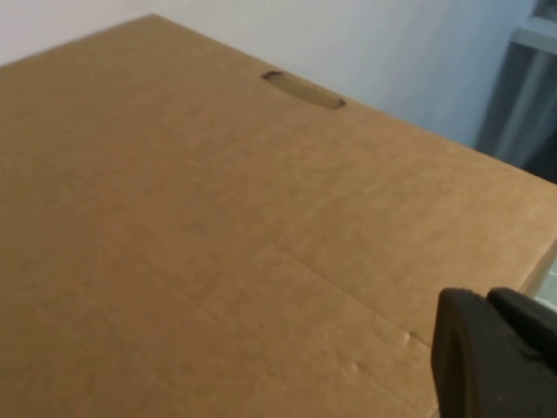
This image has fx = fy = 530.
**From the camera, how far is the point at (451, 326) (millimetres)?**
approx. 103mm

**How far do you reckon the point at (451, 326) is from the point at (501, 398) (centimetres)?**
approx. 3.1cm

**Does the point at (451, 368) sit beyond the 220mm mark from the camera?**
nope

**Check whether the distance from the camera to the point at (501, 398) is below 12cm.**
yep

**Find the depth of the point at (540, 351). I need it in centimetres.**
approx. 8.8cm

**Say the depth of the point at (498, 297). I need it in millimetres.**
approx. 109mm

